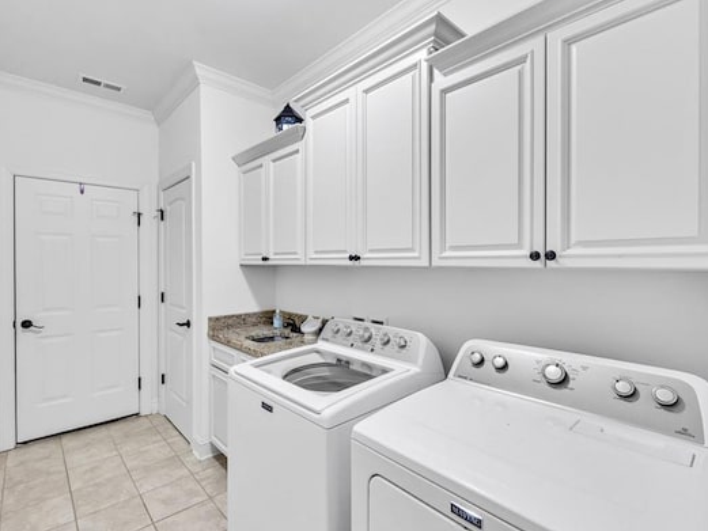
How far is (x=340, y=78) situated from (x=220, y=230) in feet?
4.74

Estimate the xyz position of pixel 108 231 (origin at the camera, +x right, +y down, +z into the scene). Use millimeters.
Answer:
(-2163, -299, 3141)

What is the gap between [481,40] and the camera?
1296 mm

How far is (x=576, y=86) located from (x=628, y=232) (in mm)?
467

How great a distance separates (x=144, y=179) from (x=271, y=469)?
2987 mm

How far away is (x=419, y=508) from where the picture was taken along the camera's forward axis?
91 cm

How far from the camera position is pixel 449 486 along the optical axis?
0.86 m

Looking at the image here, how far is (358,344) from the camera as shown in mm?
1919

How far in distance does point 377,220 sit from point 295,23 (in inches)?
55.8

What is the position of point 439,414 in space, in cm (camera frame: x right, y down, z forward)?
(27, 48, 116)

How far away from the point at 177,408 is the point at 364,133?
2.71 m

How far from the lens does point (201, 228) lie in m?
2.61

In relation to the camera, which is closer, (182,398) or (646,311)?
(646,311)

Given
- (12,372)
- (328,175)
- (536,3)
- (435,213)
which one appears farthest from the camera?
(12,372)

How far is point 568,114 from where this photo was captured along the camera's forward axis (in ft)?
3.70

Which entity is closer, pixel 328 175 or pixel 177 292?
pixel 328 175

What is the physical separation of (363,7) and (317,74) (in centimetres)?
65

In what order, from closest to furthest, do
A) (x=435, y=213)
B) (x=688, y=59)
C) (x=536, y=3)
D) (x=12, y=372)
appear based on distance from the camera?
1. (x=688, y=59)
2. (x=536, y=3)
3. (x=435, y=213)
4. (x=12, y=372)

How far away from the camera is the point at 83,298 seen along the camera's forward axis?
3.02 meters

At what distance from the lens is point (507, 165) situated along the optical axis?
1.26 m

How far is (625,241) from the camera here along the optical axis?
103 centimetres

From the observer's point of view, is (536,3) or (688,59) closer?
(688,59)

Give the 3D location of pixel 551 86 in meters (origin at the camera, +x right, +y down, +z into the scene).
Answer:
(0.62, -0.56, 1.15)
